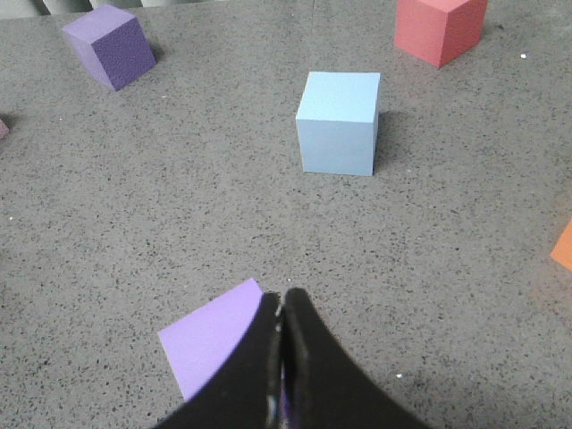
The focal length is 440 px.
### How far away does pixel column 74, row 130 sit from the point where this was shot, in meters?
0.463

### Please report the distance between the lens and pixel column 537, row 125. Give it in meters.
0.381

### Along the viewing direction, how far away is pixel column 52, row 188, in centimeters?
41.4

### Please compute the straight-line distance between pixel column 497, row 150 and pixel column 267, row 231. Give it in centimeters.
20.3

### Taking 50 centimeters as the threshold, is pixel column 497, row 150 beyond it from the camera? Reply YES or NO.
NO

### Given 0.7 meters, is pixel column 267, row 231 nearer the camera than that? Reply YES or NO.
YES

